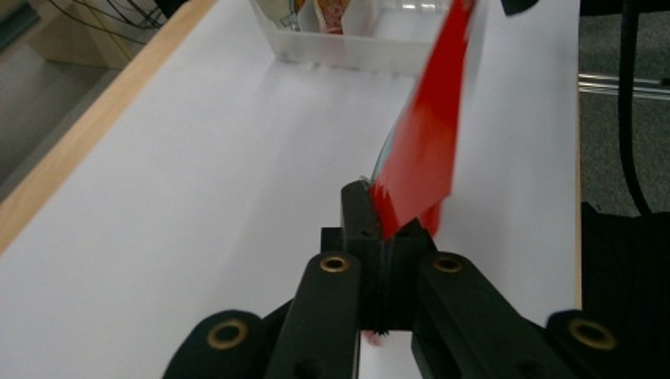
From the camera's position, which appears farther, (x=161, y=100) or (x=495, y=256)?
(x=161, y=100)

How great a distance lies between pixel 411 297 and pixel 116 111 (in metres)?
0.499

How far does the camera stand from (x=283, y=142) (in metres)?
0.354

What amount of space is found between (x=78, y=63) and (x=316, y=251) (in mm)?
1865

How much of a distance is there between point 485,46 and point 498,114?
0.339 ft

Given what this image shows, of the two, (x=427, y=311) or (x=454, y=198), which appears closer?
(x=427, y=311)

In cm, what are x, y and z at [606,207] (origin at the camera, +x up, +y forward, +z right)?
(-4.8, 84.4, 67.7)

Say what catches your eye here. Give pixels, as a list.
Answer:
- red foil (422, 150)

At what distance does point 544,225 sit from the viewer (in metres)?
0.267

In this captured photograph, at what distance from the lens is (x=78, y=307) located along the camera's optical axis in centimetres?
29.2

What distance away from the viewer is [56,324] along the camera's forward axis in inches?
11.32

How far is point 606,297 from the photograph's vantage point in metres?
0.308

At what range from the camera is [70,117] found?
1.398 meters

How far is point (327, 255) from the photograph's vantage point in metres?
0.078

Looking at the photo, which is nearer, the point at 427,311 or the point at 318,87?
the point at 427,311

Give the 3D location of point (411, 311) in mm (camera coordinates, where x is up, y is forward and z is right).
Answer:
(-30, 82, 19)

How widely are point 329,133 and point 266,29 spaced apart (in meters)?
0.148

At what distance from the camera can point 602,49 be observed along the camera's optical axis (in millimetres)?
1119
